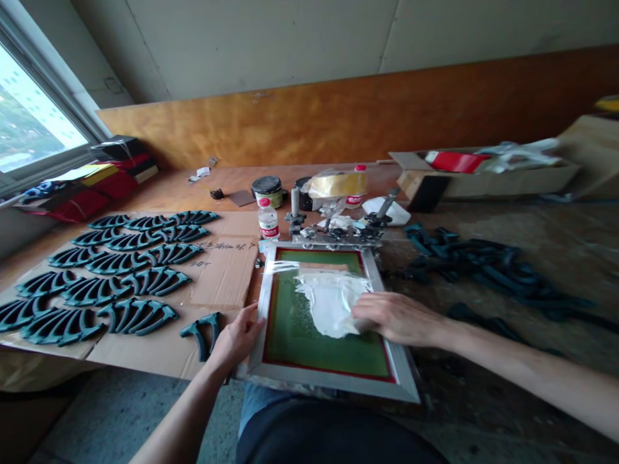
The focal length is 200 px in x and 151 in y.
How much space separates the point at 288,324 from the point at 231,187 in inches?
36.06

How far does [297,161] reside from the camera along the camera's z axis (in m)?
1.250

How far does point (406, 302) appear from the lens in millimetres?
342

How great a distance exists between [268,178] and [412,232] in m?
0.571

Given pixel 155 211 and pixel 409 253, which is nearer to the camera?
pixel 409 253

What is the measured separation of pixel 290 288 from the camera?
1.542 feet

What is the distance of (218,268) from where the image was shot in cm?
59.5

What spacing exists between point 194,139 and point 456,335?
144.1 centimetres

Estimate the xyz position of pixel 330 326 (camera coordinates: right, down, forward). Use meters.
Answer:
(0.036, 0.244, 0.421)

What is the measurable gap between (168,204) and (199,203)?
0.164m

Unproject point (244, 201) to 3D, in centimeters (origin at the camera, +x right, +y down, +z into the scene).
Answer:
(-31.6, -19.4, 90.8)

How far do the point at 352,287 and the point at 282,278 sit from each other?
15.5cm

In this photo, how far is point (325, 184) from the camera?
397mm

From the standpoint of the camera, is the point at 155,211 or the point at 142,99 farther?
the point at 142,99

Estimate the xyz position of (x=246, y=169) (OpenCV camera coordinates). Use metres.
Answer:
(-0.409, -0.544, 1.216)

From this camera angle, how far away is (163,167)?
47.91 inches

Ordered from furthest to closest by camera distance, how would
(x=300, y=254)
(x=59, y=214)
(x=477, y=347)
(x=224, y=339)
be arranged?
(x=59, y=214), (x=300, y=254), (x=224, y=339), (x=477, y=347)

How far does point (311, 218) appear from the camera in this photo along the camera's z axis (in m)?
0.840

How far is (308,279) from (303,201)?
0.456m

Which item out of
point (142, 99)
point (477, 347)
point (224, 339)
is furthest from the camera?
point (142, 99)

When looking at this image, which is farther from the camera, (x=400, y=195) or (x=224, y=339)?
(x=400, y=195)

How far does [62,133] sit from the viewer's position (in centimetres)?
97.1

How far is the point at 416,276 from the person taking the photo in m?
0.625
